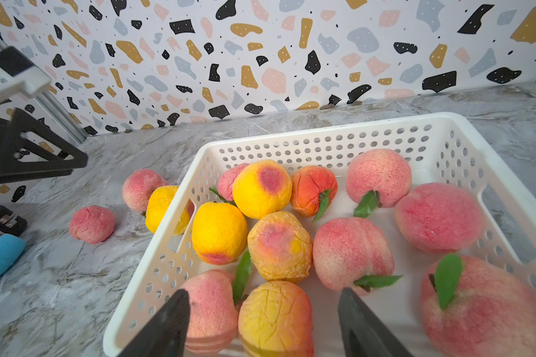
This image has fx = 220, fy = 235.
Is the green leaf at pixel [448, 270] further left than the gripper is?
No
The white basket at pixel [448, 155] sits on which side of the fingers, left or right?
Right
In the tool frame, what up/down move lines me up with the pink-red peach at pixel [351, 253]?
52mm down
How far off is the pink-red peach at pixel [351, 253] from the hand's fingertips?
119mm
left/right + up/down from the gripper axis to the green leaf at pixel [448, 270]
129mm right, then 36mm down
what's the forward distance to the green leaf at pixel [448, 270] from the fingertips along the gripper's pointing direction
48mm
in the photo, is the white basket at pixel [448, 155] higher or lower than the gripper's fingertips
Higher
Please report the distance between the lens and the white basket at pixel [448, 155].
259mm
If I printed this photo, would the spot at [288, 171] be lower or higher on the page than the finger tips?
Higher
